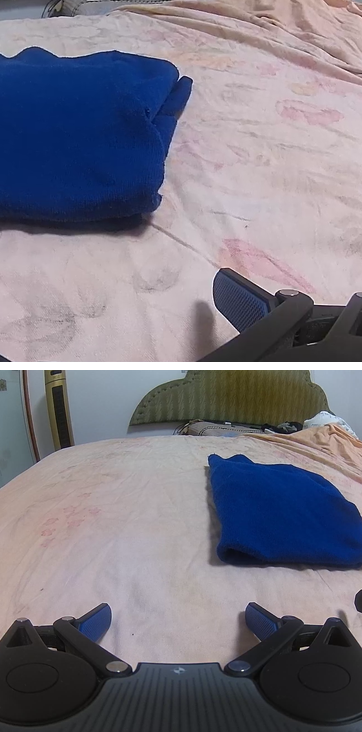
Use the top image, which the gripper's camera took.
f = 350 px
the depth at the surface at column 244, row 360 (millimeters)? 65
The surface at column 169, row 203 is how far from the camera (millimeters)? 230
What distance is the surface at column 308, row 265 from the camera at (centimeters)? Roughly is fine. 20
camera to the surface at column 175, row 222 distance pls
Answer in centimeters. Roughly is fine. 22
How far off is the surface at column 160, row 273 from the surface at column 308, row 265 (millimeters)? 88
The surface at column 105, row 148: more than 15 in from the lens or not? No.
